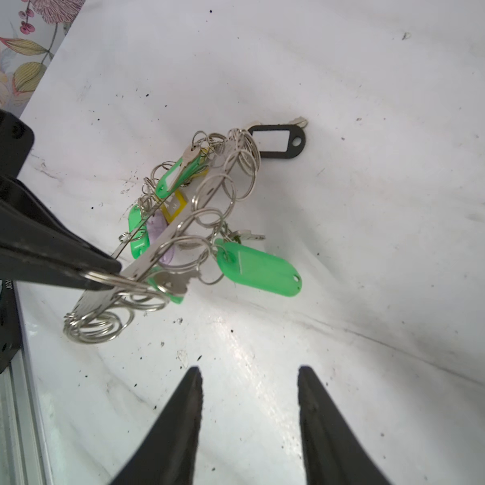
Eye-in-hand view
(1) Relative to the green tag seen at (259,271), does the black tag seen at (278,142) belong to the foreground or the background of the shot? Format: JSON
Solution: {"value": "the background"}
(2) In a top-to-bottom list of what's in the photo, would the black tag seen at (278,142) be placed after the green tag seen at (259,271)? Format: JSON
Solution: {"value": "no"}
